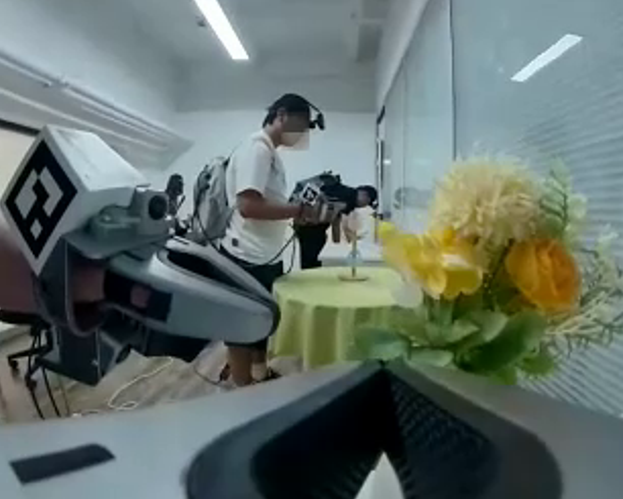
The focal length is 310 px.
what's the real distance pixel (182, 310) to pixel (149, 326)
2.8 cm

Where along the depth axis is pixel (182, 310), counting from the camera?
18.0 cm

Estimate how far from the lens pixel (108, 306) is.
18.8 cm

